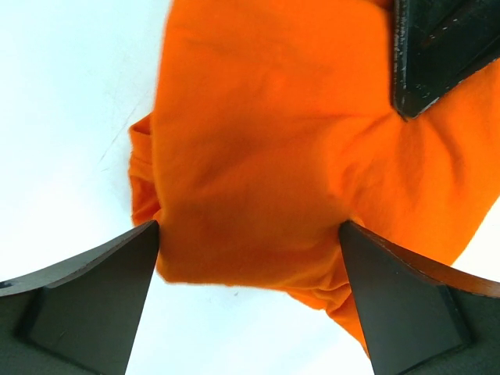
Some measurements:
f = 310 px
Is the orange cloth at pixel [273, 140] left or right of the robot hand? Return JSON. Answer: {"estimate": "right"}
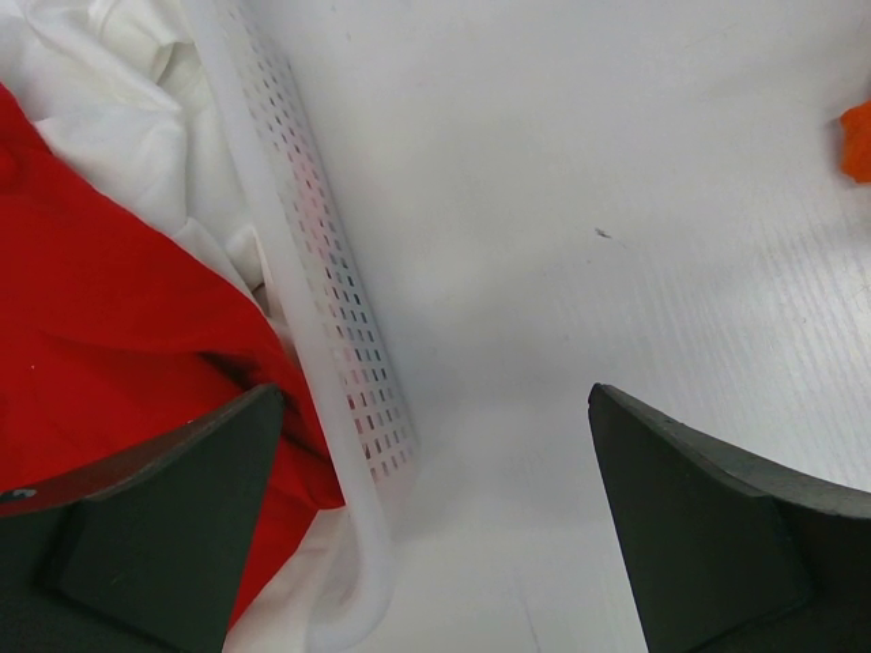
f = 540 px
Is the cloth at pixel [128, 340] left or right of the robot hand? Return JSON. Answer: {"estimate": "left"}
